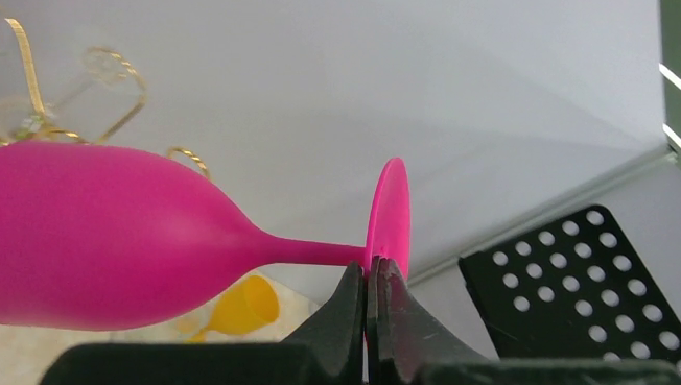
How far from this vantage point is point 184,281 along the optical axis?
5.68 inches

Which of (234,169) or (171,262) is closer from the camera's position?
(171,262)

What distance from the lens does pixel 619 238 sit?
70.1 cm

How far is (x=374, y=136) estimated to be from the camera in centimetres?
83.0

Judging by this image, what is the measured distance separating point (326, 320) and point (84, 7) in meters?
0.648

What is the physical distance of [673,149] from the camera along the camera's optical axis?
96.3 centimetres

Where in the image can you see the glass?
(90, 235)

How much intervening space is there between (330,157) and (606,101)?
1.813ft

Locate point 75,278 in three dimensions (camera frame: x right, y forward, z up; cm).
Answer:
(-7.8, 13.7, -2.5)

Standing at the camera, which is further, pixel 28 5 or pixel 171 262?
pixel 28 5

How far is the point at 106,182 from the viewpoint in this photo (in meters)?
0.145

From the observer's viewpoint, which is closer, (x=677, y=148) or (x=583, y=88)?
(x=583, y=88)

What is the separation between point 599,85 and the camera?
82.2 centimetres

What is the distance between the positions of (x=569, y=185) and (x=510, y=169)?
19.5cm

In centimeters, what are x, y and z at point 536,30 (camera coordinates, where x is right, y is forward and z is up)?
(31.8, 71.6, 26.2)

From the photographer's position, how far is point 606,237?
0.711 meters

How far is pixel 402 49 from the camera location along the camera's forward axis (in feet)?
2.318

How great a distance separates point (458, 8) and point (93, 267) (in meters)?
0.659
